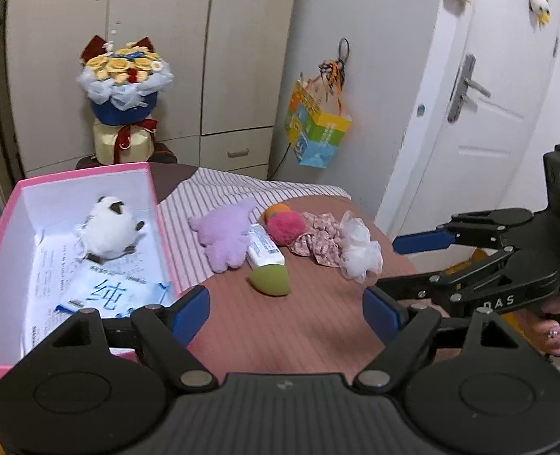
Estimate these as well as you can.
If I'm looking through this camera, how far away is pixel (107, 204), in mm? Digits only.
353
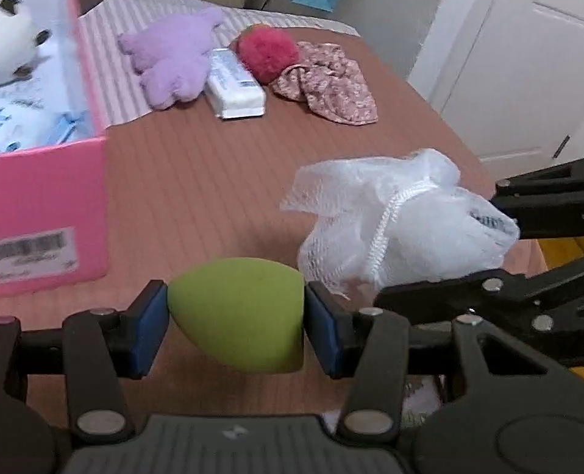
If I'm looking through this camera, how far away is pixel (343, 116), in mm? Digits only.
408
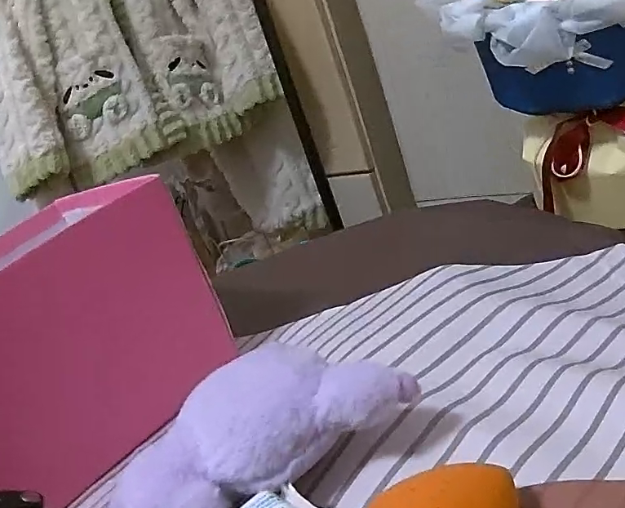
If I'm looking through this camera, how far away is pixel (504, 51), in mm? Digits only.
536
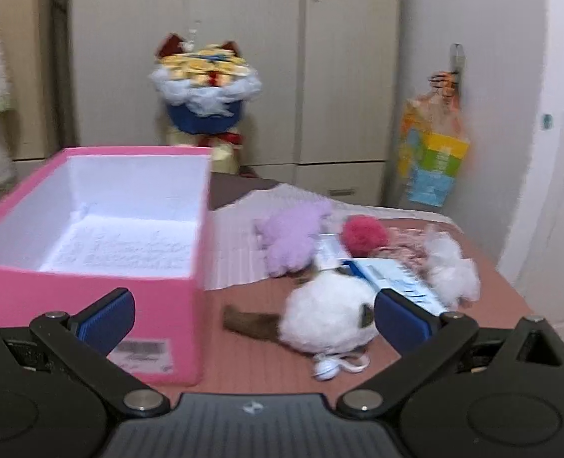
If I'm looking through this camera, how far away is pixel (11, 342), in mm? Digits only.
75
